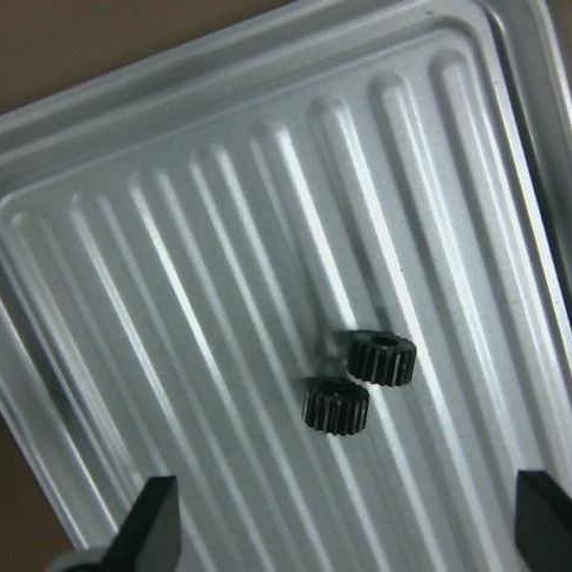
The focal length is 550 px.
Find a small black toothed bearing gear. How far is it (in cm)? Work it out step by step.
Location: (380, 358)
Edges: (349, 352), (413, 363)
Span in pixels = sqrt((413 - 349)^2 + (363 - 352)^2) = 65 px
Actual span ≈ 2.1 cm
Depth = focal length * actual span / span in pixels = 550 * 2.1 / 65 = 17.8 cm
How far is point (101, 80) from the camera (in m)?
0.163
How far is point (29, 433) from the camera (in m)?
0.184
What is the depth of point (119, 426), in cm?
19.5
